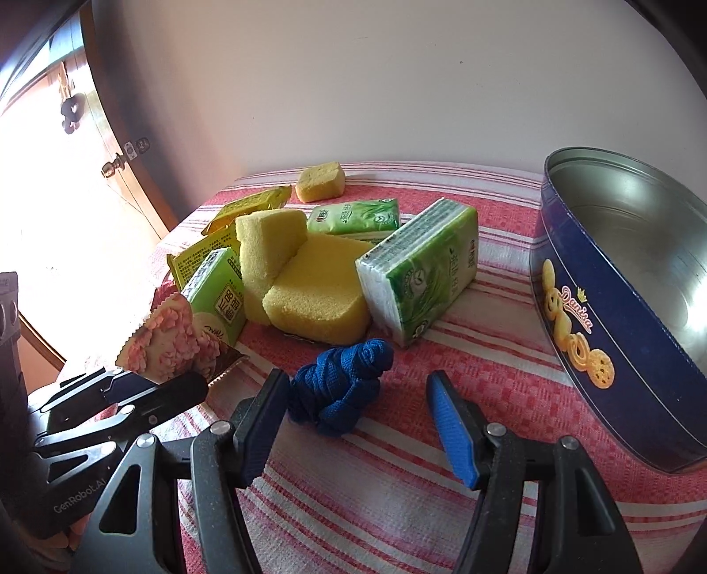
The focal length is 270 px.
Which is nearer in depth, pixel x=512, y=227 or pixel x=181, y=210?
Pixel x=512, y=227

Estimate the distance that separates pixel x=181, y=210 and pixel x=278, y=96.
Approximately 65.8 centimetres

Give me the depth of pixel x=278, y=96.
Approximately 31.4 centimetres

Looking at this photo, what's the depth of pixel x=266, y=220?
Approximately 15.1 centimetres

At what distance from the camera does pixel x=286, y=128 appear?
Approximately 35.8 centimetres

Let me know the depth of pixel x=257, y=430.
Approximately 7.7 centimetres

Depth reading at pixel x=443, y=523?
Approximately 8.4 centimetres

